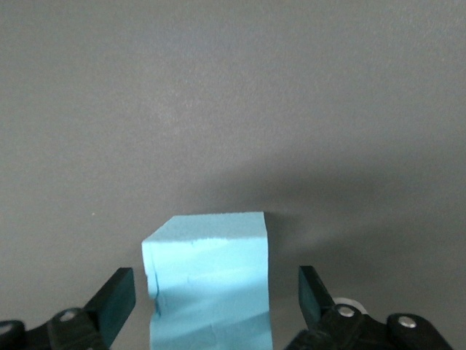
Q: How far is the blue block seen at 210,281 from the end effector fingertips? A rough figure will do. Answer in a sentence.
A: Right now, the blue block seen at 210,281 is 0.04 metres from the gripper tips.
